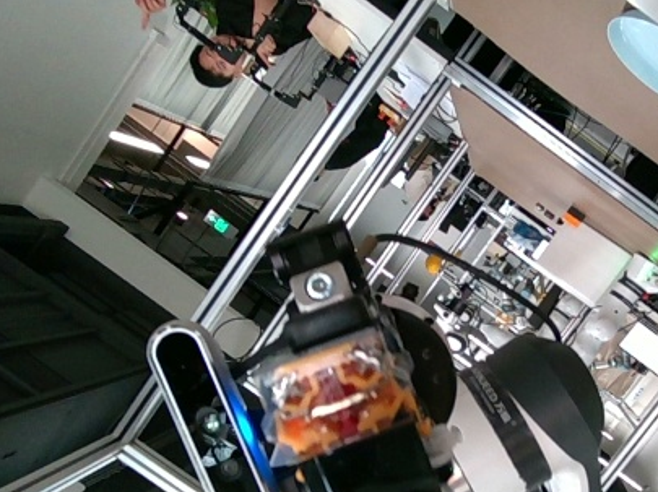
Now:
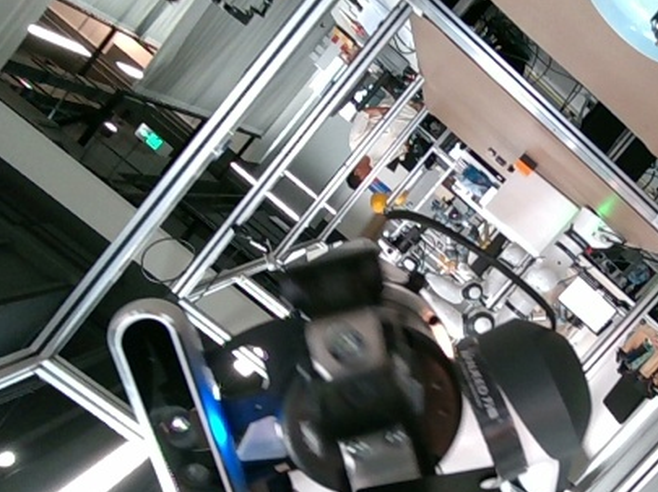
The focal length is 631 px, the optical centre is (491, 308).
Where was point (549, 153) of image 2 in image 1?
[596, 204]
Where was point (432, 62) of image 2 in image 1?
[474, 127]
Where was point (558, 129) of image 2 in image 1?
[601, 180]
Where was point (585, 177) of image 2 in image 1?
[634, 225]
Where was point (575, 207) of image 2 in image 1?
[628, 254]
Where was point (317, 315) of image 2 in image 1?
moved
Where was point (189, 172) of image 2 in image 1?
[254, 250]
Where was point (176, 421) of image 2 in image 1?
moved
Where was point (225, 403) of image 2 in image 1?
moved
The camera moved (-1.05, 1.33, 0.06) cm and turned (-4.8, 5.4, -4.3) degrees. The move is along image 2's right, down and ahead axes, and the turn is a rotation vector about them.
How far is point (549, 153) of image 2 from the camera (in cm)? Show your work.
Match in image 1: (596, 204)
Lens distortion: small
Corrected for the turn = (596, 204) rotated by (4.8, -5.4, 4.3) degrees = (546, 156)
Shift in x = 546 − 549 = -3 px, too small to triangulate
Depth by eye ≈ 220.7 cm
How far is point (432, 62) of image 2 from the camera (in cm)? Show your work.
Match in image 1: (474, 127)
Lens distortion: small
Corrected for the turn = (474, 127) rotated by (4.8, -5.4, 4.3) degrees = (429, 64)
Shift in x = 429 − 432 = -3 px, too small to triangulate
Depth by eye ≈ 238.5 cm
